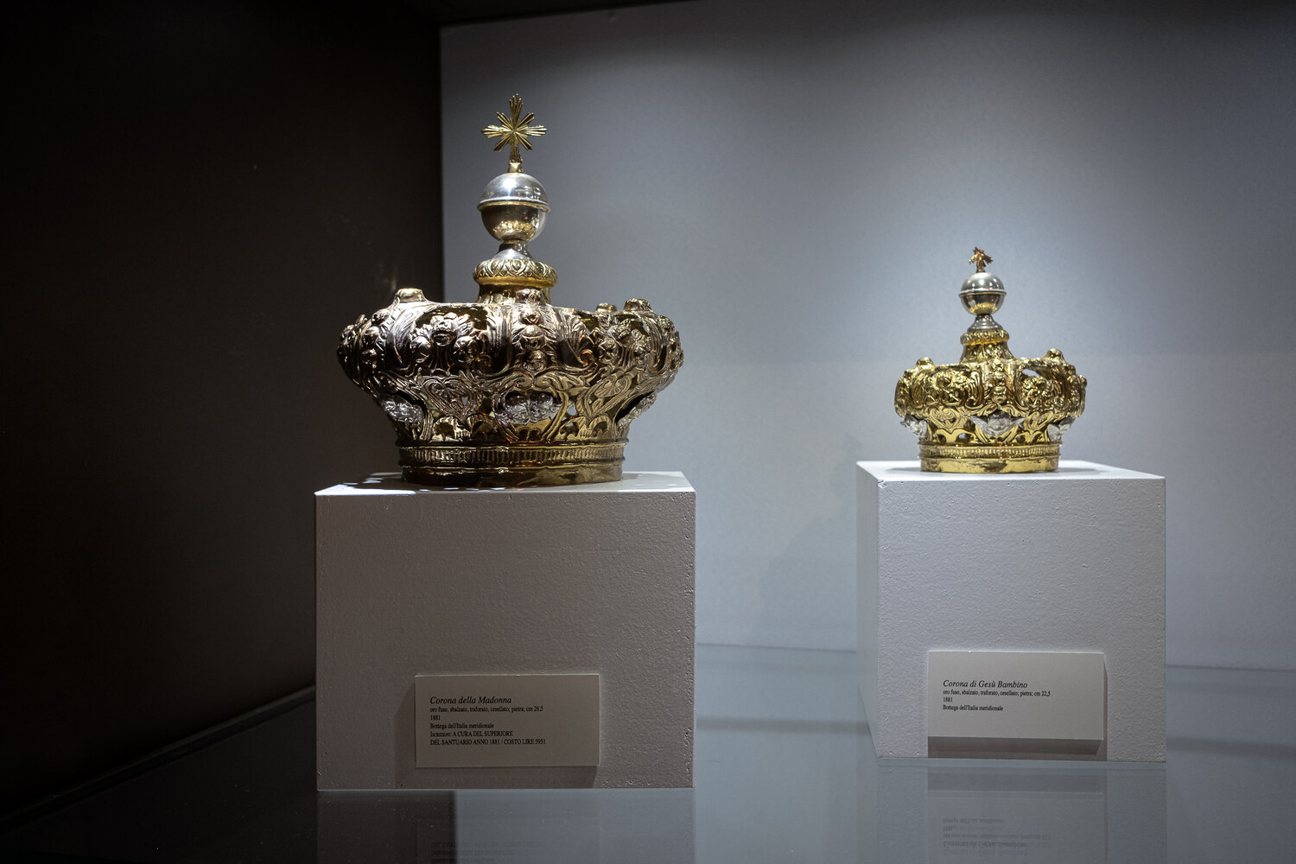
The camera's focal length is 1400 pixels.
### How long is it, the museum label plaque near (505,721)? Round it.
11 centimeters

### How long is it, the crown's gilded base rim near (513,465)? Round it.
14 centimeters

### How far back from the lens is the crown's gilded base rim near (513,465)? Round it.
86 centimeters

